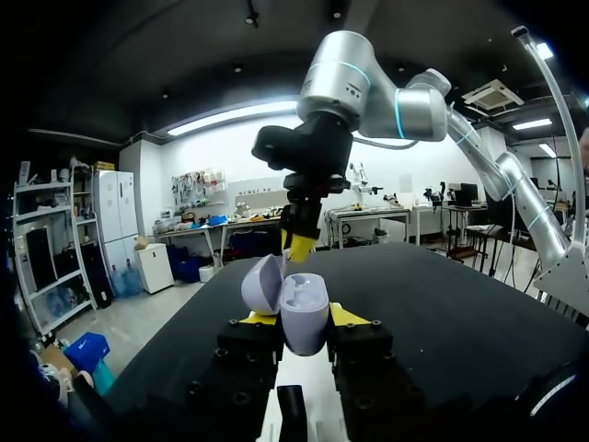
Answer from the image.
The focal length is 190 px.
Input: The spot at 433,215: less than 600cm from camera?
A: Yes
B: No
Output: A
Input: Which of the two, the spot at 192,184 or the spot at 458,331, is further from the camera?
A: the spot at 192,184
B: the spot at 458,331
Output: A
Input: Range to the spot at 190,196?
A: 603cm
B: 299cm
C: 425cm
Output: B
